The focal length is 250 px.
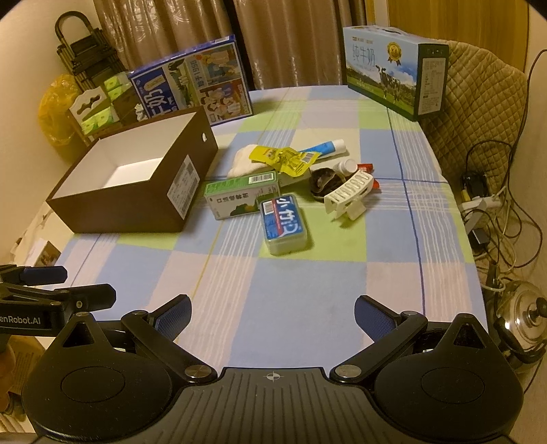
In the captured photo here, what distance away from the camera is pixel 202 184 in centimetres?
49.8

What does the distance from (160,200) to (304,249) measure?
0.23 meters

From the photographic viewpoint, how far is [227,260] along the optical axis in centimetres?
36.6

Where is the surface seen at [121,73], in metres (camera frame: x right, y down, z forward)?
(-0.986, -1.058, 1.197)

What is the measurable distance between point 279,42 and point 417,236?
156.6 cm

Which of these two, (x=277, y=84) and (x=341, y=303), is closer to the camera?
(x=341, y=303)

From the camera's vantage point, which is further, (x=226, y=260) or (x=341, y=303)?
(x=226, y=260)

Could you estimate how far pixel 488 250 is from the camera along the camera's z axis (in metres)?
0.58

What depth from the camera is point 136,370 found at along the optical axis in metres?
0.05

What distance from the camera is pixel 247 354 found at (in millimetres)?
273

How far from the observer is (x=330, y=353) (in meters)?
0.26

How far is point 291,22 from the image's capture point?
1138 millimetres

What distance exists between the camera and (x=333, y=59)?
127.0 centimetres

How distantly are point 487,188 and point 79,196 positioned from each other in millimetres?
1199

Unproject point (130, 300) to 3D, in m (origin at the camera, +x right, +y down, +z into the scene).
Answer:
(-0.224, 0.102, 0.348)

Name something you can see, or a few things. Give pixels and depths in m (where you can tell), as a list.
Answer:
- brown box (137, 184): 0.335 m
- clear case (284, 224)

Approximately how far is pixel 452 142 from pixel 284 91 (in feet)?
1.90

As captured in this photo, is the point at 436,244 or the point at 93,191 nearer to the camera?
the point at 436,244
